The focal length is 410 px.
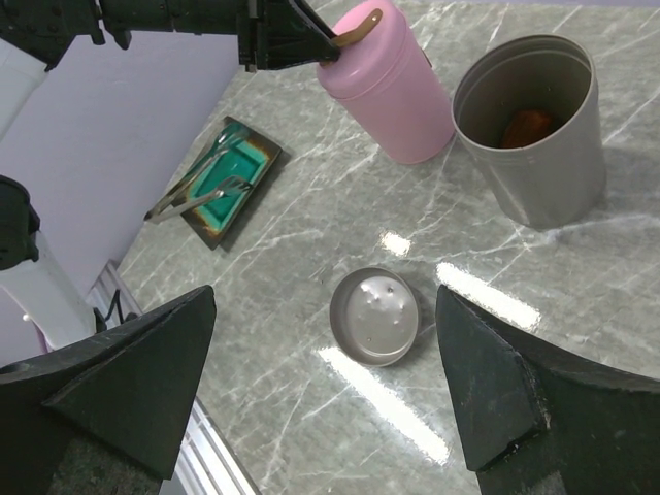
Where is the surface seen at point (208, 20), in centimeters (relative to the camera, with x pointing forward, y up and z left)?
(34.8, 19.5, 11.1)

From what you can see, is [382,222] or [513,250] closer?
[513,250]

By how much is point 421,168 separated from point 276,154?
0.853 feet

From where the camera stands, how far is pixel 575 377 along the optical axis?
6.8 cm

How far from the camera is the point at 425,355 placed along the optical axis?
0.439 meters

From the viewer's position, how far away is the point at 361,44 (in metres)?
0.411

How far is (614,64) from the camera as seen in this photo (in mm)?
429

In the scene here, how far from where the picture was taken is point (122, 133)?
2.657ft

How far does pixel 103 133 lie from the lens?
31.04 inches

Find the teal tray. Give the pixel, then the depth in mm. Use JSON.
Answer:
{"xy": [236, 169], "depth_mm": 729}

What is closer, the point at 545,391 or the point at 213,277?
the point at 545,391

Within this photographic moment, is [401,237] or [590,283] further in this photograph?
[401,237]

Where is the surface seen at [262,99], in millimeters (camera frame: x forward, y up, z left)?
(784, 283, 146)

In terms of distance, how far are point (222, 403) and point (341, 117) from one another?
468 mm

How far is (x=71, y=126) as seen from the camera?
0.750m

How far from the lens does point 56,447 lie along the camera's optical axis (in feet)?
0.220

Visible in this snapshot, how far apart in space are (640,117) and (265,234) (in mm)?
497

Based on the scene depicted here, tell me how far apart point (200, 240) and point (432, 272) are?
0.456 meters

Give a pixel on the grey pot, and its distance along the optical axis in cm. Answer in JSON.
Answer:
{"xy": [549, 186], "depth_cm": 33.5}
